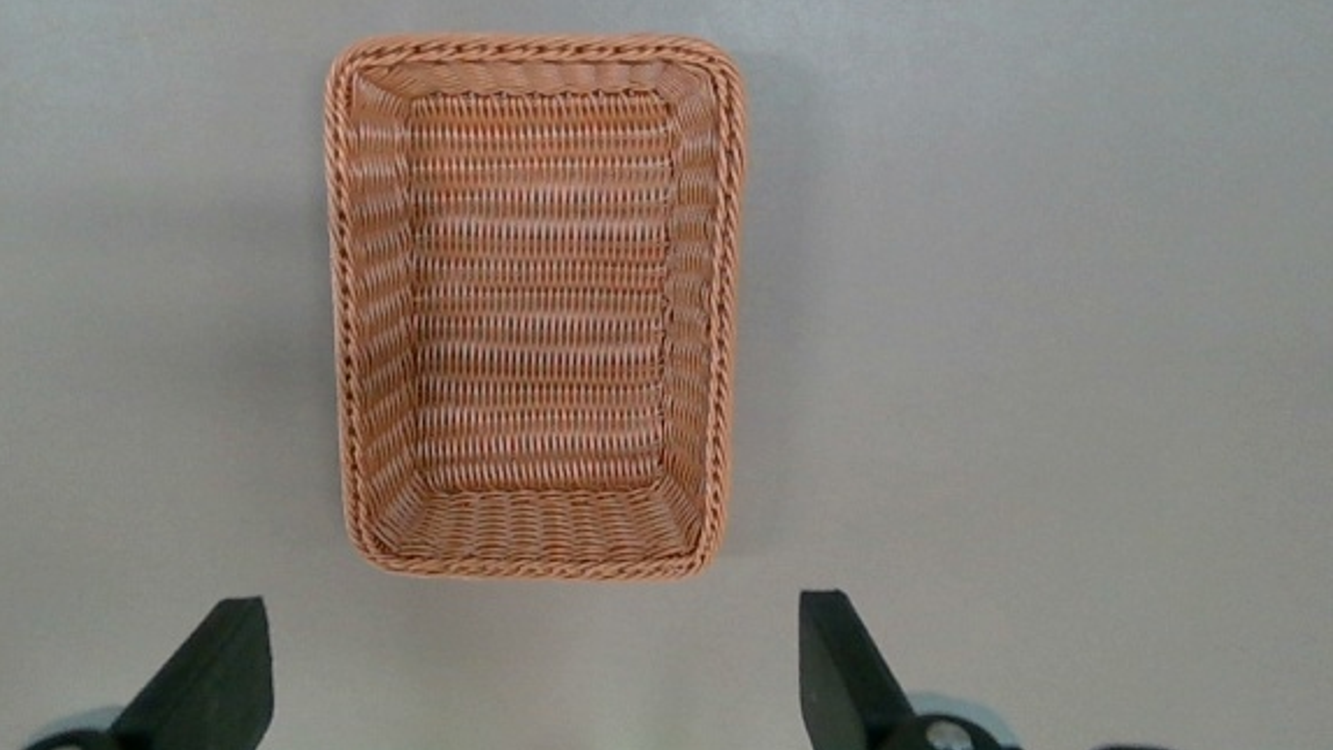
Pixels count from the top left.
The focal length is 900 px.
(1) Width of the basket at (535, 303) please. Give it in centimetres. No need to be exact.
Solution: That'd be about 24 cm.
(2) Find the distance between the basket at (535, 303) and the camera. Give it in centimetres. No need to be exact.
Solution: Looks like 60 cm.
